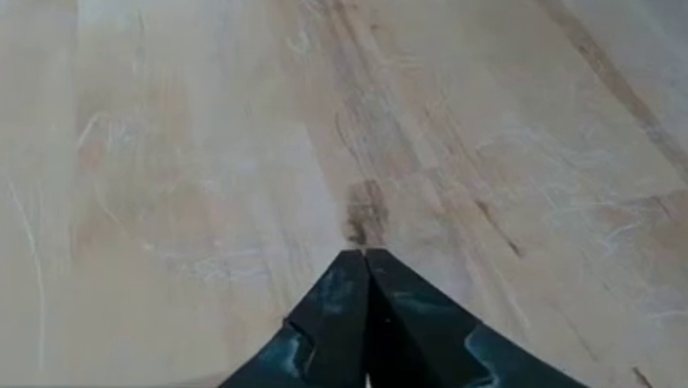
Tell me if the spot at <423, 134> is nearer to the camera than 50 centimetres. Format: JSON
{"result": true}
Tell me if the spot at <564, 355> is nearer to the camera than 9 centimetres. Format: JSON
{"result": false}
Tell me if the spot at <588, 203> is nearer to the camera than 9 centimetres. Format: JSON
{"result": false}
Tell me if the spot at <56, 234> is nearer to the camera than 10 centimetres. Format: JSON
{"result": false}
Tell me if the spot at <68, 71> is nearer to the camera than 40 centimetres. Format: JSON
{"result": true}
